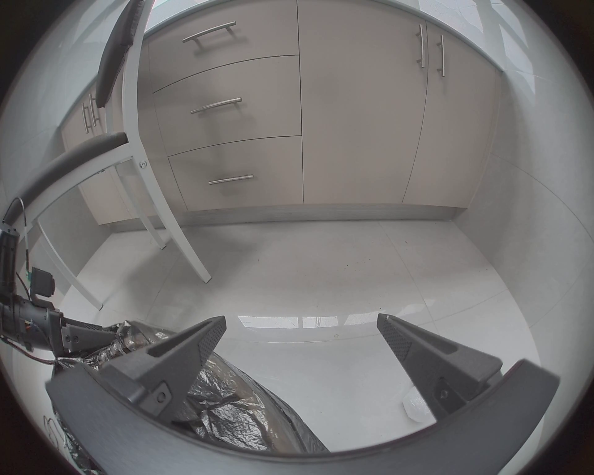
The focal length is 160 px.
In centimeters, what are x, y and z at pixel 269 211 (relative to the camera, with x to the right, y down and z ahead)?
(-11.2, -10.5, 63.2)

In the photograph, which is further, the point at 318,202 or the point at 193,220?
the point at 193,220

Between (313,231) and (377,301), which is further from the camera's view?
(313,231)

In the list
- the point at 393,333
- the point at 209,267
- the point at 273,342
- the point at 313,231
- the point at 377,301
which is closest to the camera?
the point at 393,333

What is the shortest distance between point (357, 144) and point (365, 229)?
0.325 meters

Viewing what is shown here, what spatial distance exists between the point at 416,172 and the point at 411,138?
122 millimetres

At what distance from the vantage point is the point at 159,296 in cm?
38.6

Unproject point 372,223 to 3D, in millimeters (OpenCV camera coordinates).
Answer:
(321, -61, 643)

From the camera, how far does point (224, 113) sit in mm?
352

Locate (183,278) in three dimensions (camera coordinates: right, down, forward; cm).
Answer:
(-37.1, 13.4, 44.5)

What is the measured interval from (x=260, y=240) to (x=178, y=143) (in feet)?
1.440

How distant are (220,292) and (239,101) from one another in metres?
0.527

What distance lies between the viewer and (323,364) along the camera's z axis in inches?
10.80

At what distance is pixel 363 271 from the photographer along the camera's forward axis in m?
0.457

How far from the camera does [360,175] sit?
47.9 centimetres

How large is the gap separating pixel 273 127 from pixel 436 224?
81.2cm

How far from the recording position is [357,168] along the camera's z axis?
464 millimetres

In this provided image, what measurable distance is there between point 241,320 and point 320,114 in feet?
1.872

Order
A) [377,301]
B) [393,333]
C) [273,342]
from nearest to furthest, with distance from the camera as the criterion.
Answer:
[393,333] < [273,342] < [377,301]

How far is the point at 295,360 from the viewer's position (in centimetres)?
28.4

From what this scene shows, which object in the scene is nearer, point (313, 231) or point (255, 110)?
point (255, 110)

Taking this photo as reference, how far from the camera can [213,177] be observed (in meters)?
0.478

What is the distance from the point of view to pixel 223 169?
0.462 m
